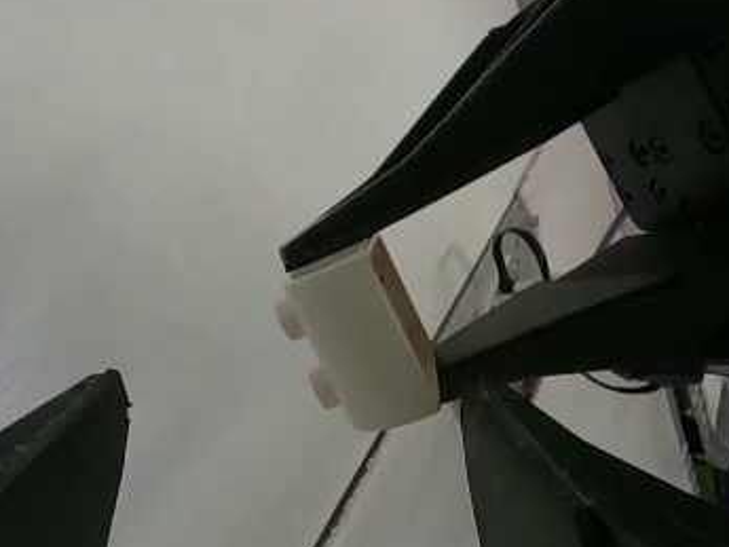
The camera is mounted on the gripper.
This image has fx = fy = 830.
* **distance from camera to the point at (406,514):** 47.4cm
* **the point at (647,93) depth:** 17.0cm
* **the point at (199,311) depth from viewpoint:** 35.3cm
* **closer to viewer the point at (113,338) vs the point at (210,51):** the point at (113,338)
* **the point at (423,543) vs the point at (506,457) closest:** the point at (506,457)
